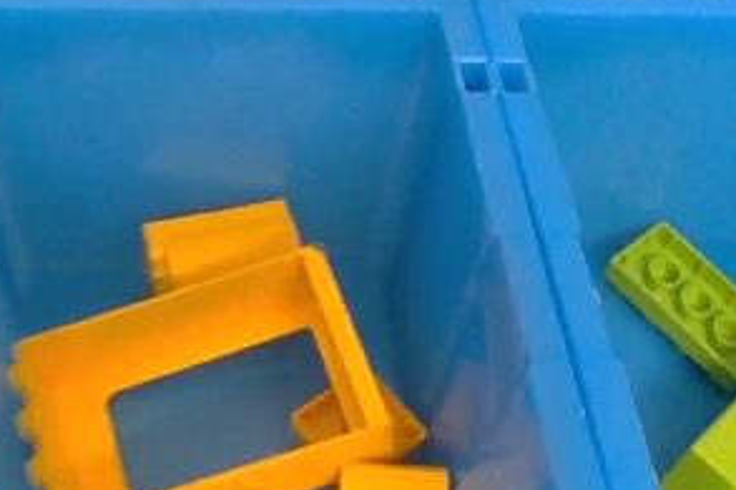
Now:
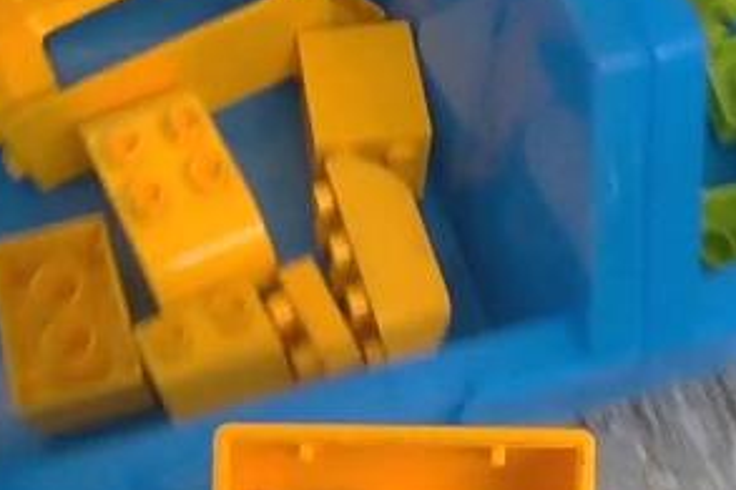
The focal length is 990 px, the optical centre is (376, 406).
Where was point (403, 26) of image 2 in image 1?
[442, 474]
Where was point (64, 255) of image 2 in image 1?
out of view
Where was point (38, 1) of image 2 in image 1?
[107, 358]
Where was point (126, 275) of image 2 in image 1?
out of view
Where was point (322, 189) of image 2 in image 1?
out of view
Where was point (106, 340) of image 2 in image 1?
out of view
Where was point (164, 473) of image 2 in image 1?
out of view
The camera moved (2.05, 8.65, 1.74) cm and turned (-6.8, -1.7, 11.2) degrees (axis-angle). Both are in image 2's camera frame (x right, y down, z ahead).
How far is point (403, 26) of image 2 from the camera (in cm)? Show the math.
Match in image 1: (442, 474)
Lens distortion: small
Corrected for the turn = (442, 474) rotated by (6.8, 1.7, -11.2) degrees = (472, 340)
Disparity in y = 340 - 26 = 314 px
Pixels from centre = 340 - 406 = -66 px
Depth = (focal length × move down - pixels from centre × move ahead) / disparity = (990 × 8.65 - (-66) × 1.74) / 314 = (8563.5 - (-114.84)) / 314 = 8678.34 / 314 = 27.6 cm
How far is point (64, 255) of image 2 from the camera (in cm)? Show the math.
Match in image 1: out of view, so can't triangulate
Estimated depth ≈ 25.6 cm
